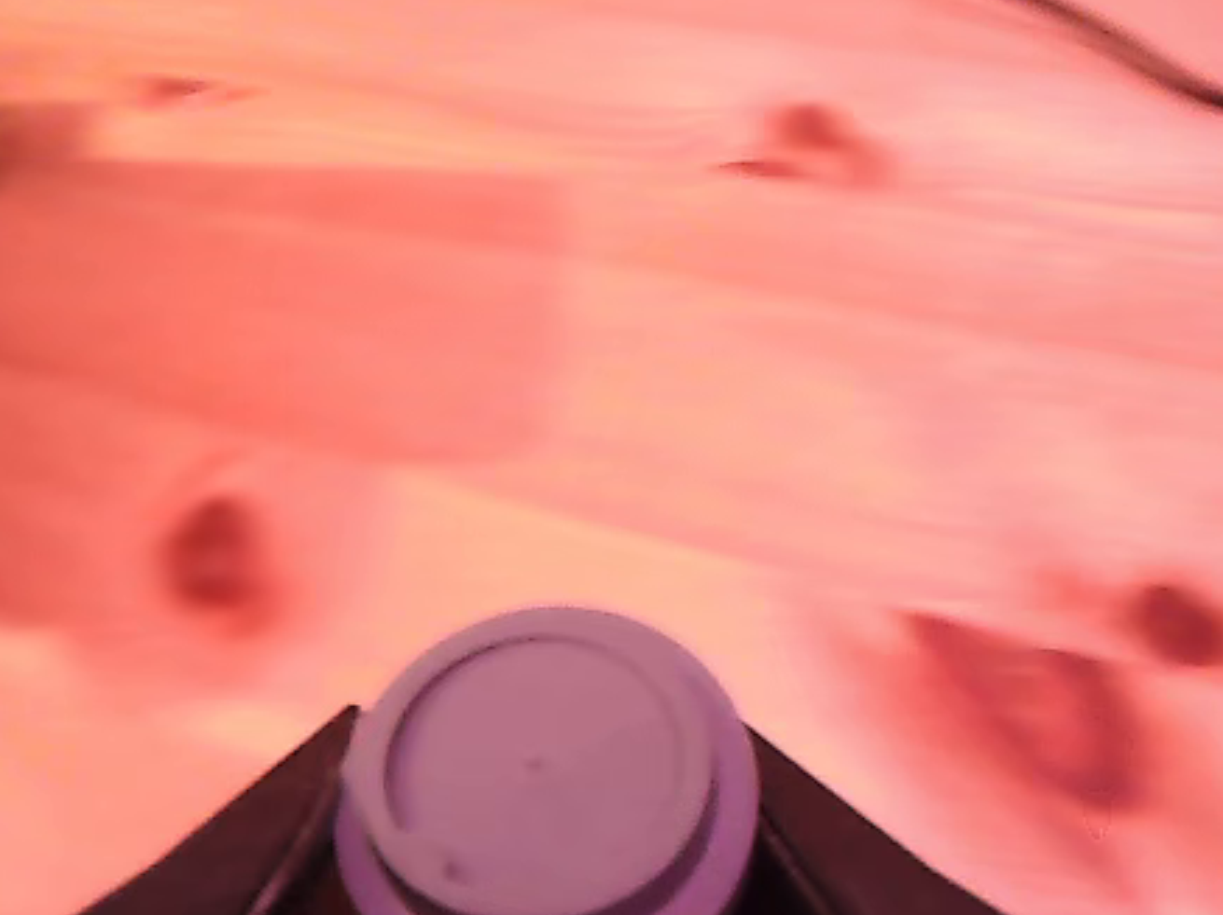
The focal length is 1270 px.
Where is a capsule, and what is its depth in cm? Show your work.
Location: (549, 807)
Opposite edges: (350, 736), (738, 889)
Apparent span = sqrt((738 - 350)^2 + (889 - 736)^2) = 417 px
Physical span: about 3.4 cm
Depth = focal length * physical span / apparent span = 1270 * 3.4 / 417 = 10.4 cm
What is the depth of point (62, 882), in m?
0.184
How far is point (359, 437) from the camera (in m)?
0.233
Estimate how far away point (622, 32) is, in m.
0.305
